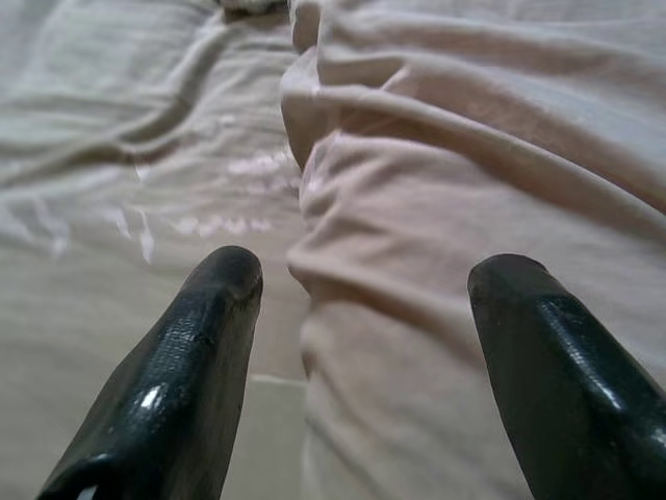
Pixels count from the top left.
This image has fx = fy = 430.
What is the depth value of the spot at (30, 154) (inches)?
Roughly 12.1 in.
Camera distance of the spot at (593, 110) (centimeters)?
The camera is 19.0 cm from the spot at (593, 110).
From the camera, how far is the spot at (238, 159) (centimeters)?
Depth: 32.4 cm.
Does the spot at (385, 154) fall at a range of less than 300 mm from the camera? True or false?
True
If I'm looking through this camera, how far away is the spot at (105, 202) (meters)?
The depth is 0.295 m.
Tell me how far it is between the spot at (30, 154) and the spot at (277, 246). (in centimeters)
Straight line: 20.1 cm.
